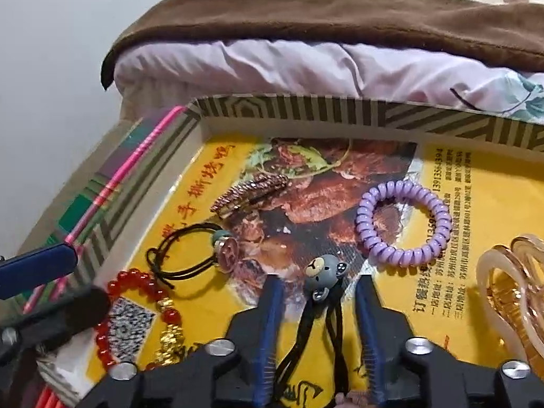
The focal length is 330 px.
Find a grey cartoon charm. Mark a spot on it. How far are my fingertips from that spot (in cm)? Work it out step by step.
Where the fingertips would meet: pixel (318, 293), depth ~ 12.9 cm
Grey cartoon charm: pixel (325, 270), depth ~ 14.9 cm
Ahead = object depth - fingertip depth = 14.9 - 12.9 = 2.0 cm
Right of the fingertips ~ 0.3 cm
Down from the fingertips ~ -0.6 cm
Total distance = sqrt(ahead**2 + right**2 + down**2) = sqrt(2.0**2 + 0.3**2 + (-0.6)**2) = 2.1 cm
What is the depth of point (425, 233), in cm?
16.7
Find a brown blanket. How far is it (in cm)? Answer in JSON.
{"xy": [495, 3], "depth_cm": 47.6}
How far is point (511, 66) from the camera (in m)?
0.35
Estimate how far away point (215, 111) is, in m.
0.24
